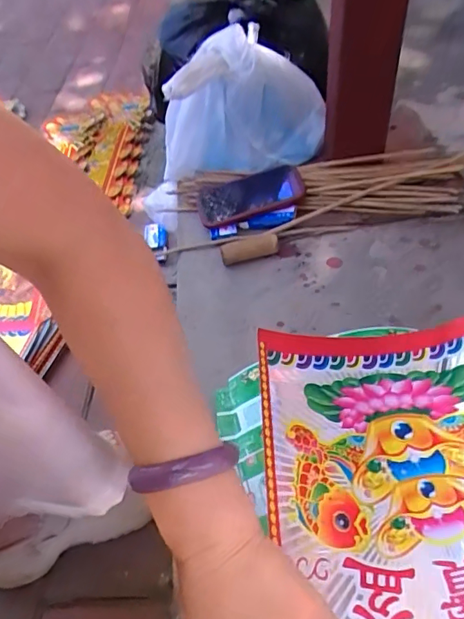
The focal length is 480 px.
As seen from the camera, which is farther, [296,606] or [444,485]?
[444,485]

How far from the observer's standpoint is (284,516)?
1.108 feet

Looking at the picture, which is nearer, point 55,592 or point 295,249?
point 55,592

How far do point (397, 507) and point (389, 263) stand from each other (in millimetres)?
364

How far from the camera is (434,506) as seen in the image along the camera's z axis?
1.192 ft

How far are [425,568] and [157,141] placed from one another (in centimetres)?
109.4

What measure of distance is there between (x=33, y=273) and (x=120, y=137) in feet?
3.223

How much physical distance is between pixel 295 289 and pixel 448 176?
306 millimetres

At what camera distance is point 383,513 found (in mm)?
362

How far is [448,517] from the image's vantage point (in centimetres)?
35.6

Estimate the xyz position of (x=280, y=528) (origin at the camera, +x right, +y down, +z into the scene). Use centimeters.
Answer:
(3.3, 15.2, 33.2)

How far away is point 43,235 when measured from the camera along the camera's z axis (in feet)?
0.809

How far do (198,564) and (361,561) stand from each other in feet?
0.428

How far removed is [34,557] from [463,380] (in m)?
0.473

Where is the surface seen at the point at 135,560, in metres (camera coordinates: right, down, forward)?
(-0.106, 0.274, 0.522)

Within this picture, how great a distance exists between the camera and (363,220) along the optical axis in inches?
27.82

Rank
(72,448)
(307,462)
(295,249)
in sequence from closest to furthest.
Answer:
(72,448)
(307,462)
(295,249)

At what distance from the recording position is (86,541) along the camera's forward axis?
53.6cm

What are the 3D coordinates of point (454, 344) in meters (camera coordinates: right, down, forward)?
(0.210, 0.033, 0.451)

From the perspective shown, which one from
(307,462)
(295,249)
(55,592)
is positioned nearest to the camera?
(307,462)

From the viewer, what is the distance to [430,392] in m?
0.428

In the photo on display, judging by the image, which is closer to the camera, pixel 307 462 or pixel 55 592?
pixel 307 462

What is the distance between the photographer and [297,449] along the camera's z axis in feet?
1.232
